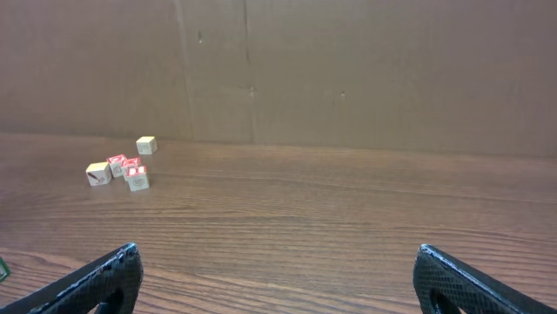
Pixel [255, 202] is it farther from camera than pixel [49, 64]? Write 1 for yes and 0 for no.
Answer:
0
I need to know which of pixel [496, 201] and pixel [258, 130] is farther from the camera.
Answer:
Of pixel [496, 201] and pixel [258, 130], the more remote from the camera is pixel [258, 130].
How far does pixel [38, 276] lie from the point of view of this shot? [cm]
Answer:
Along the camera's viewing axis, pixel [38, 276] is 32.2 cm out.
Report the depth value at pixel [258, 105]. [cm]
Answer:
The photo places pixel [258, 105] at a depth of 61.5 cm.
